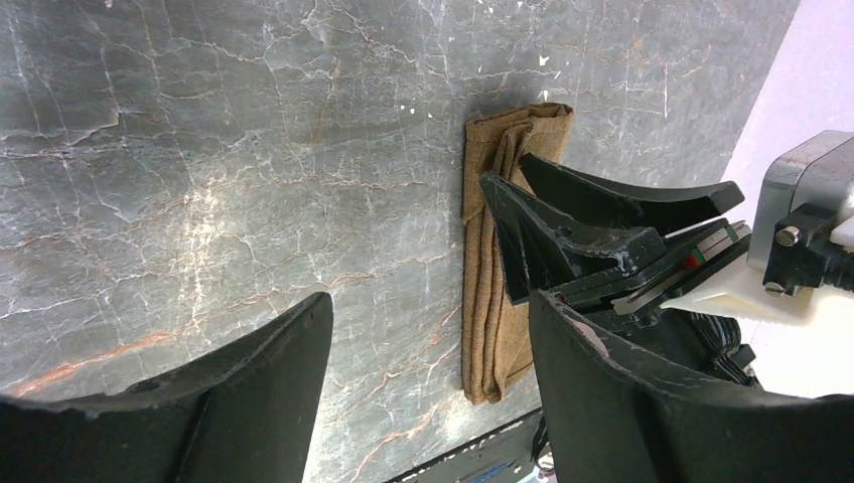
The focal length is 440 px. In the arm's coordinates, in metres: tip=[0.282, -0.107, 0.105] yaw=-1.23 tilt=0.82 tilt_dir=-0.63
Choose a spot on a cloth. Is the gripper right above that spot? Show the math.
Cloth: pixel (529, 130)
Going straight down, the gripper lands at: (296, 215)
Gap right in the picture ~ 0.149 m
Gap up in the picture ~ 0.025 m
Picture right, in the arm's axes = (cos(yaw), sin(yaw)) = (cos(-1.23), sin(-1.23)) = (0.334, -0.942)
Picture up, in the arm's axes = (-sin(yaw), cos(yaw)) = (0.942, 0.334)
Move = gap right * picture right + gap up * picture up = 0.149 * (0.334, -0.942) + 0.025 * (0.942, 0.334) = (0.073, -0.132) m
Goal = tip + move = (0.282, -0.107) + (0.073, -0.132) = (0.355, -0.239) m
Distance to move = sqrt(0.073**2 + (-0.132)**2) = 0.151 m
Lined up (within 0.02 m)? 0.151 >= 0.02, so no
